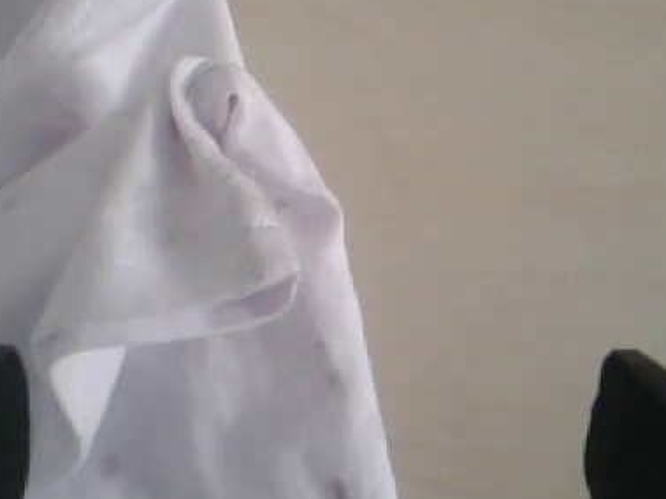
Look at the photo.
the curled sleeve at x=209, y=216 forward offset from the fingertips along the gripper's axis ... 7.7 cm
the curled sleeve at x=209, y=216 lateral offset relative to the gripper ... 2.4 cm left
